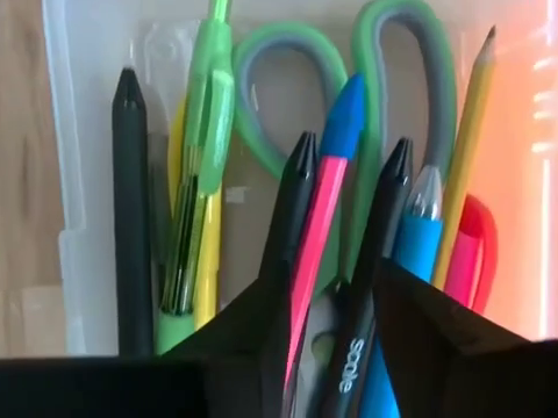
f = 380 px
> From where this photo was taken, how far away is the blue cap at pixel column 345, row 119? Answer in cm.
Approximately 10.9 cm
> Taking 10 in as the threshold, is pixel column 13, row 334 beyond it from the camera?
No
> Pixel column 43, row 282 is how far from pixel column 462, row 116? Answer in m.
Approximately 0.153 m
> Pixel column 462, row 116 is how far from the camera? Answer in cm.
Approximately 12.2 cm
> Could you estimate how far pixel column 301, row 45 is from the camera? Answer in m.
Approximately 0.114 m
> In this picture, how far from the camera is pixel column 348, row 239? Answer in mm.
Approximately 119 mm
